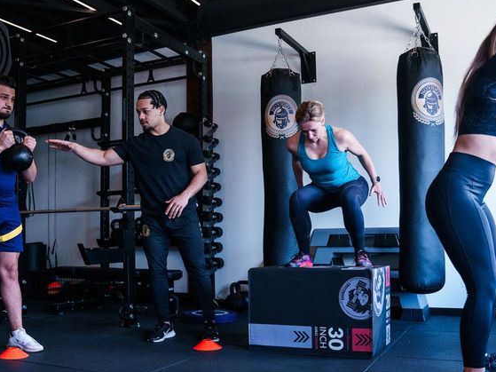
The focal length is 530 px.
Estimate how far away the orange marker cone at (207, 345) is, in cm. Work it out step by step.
Opposite edges: (193, 347), (222, 347)
Real size: about 17.0 cm
Size in pixels = 222 - 193 = 29 px
Depth = focal length * real size / size in pixels = 530 * 17.0 / 29 = 310.7 cm
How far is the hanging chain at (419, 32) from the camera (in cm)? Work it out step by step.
Opposite edges: (417, 16), (417, 45)
Real size: about 25.2 cm
Size in pixels = 45 - 16 = 29 px
Depth = focal length * real size / size in pixels = 530 * 25.2 / 29 = 460.6 cm
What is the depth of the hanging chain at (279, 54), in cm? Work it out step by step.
Opposite edges: (279, 38), (279, 68)
Real size: about 29.1 cm
Size in pixels = 68 - 38 = 30 px
Depth = focal length * real size / size in pixels = 530 * 29.1 / 30 = 514.1 cm
